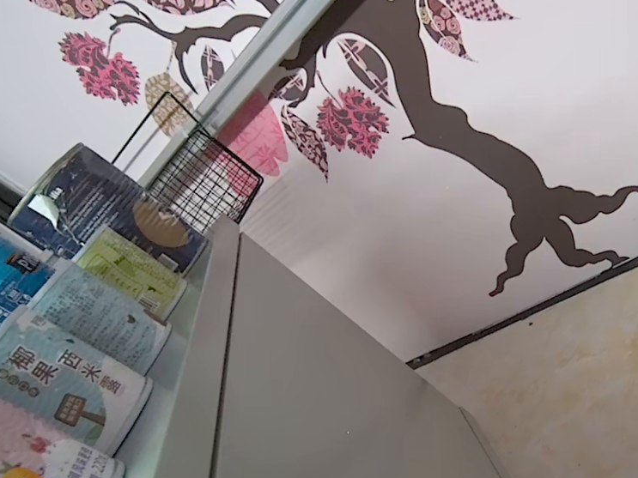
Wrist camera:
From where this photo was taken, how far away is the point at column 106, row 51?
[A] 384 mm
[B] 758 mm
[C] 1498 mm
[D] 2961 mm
B
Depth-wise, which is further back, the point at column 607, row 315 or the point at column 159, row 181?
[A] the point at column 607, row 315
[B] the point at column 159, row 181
B
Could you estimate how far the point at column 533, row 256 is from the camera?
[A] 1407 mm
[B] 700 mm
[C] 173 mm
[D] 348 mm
B
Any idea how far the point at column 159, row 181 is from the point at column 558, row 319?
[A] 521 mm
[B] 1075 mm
A
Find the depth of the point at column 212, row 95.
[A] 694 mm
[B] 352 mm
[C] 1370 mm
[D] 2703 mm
A
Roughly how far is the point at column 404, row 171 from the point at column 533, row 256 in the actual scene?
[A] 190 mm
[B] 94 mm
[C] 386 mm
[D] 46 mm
A
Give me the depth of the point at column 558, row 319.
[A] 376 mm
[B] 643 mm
B
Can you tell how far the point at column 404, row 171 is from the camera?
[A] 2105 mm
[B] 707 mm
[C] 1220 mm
B
